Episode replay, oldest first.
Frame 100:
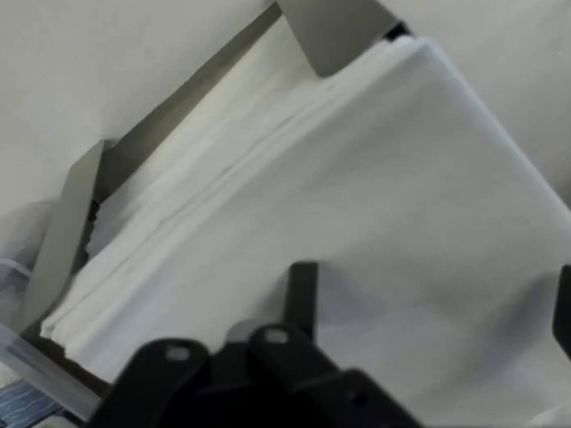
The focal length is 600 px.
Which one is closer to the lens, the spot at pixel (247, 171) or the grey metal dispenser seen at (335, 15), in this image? spot at pixel (247, 171)
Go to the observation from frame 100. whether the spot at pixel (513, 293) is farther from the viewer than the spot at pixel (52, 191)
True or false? false
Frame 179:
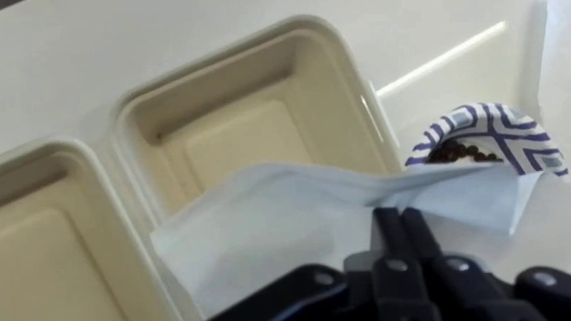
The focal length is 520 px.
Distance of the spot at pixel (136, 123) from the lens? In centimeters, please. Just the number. 32.5
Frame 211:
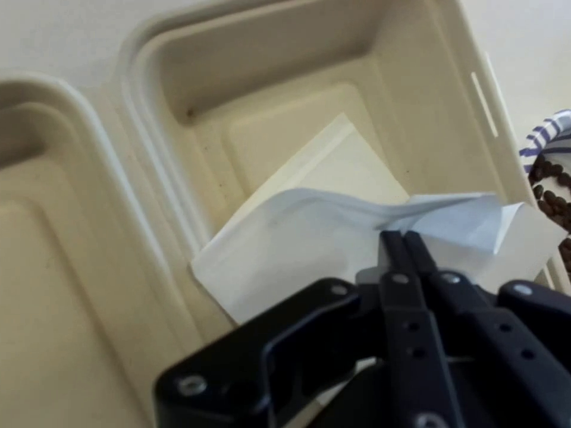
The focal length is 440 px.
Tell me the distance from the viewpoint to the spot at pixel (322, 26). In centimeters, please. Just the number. 20.1
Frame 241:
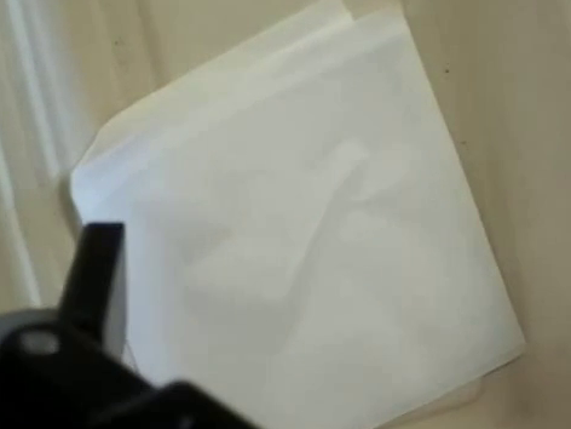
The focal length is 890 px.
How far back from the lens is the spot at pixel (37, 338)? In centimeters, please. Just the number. 11.3
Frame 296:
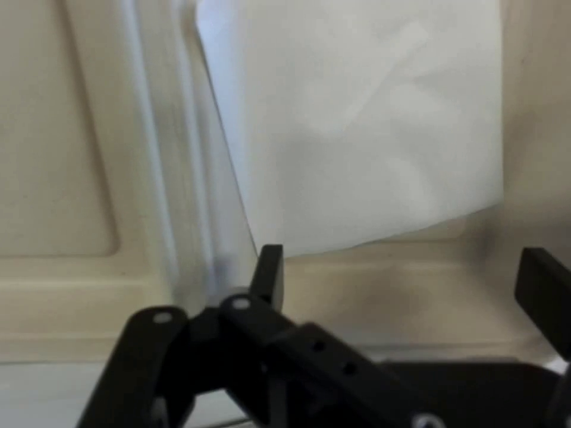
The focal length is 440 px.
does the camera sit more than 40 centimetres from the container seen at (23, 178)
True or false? false
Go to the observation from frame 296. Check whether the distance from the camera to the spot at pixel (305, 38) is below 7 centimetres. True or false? false
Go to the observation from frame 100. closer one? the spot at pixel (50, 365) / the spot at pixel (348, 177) spot at pixel (348, 177)
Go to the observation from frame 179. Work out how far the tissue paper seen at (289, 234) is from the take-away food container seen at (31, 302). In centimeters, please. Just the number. 22.1
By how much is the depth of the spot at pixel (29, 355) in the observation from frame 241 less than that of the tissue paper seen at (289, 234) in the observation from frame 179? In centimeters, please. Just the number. 6.6
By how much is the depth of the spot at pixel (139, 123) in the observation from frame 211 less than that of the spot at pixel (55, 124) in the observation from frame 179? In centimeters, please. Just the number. 17.0
